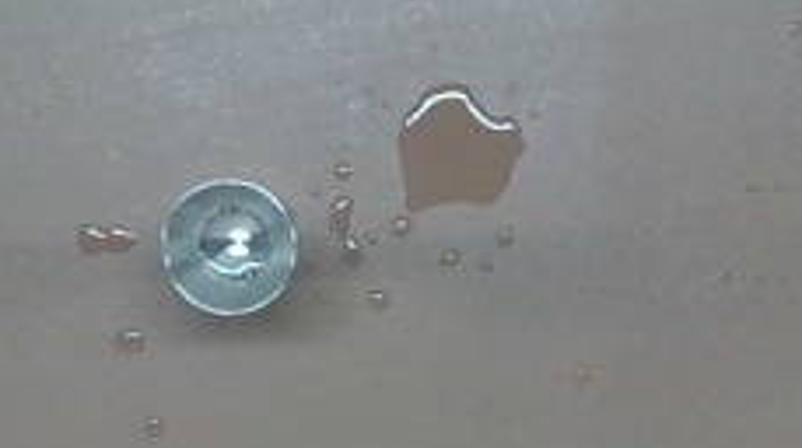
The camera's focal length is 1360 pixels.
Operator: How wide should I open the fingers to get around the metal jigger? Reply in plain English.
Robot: 0.055 m, roughly.
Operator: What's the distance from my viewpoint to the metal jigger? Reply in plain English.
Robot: I'd say 0.543 m.
